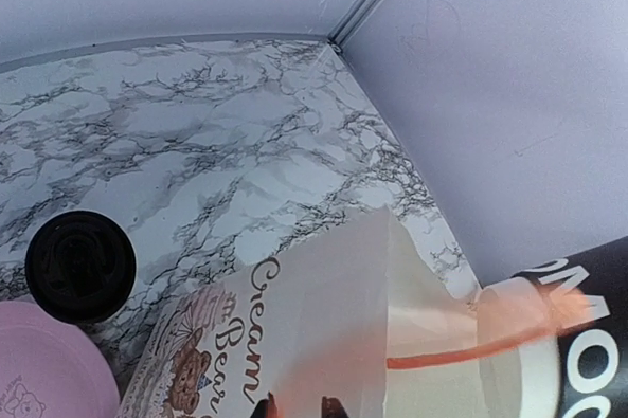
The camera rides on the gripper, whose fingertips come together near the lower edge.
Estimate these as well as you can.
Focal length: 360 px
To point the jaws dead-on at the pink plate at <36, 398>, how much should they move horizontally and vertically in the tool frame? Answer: The lateral and vertical move bringing the gripper in line with the pink plate is 248 mm left and 165 mm down.
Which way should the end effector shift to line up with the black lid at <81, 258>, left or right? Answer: Aligning the TCP with the black lid at <81, 258> requires a shift to the left.
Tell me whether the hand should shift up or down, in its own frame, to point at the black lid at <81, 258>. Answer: In the gripper frame, the vertical direction toward the black lid at <81, 258> is down.
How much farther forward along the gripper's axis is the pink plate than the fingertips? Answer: Projected onto the approach axis, the distance from the fingertips to the pink plate comes to 99 mm.
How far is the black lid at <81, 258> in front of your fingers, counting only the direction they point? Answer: In the gripper's forward direction, the gap from the tips to the black lid at <81, 258> measures 134 mm.
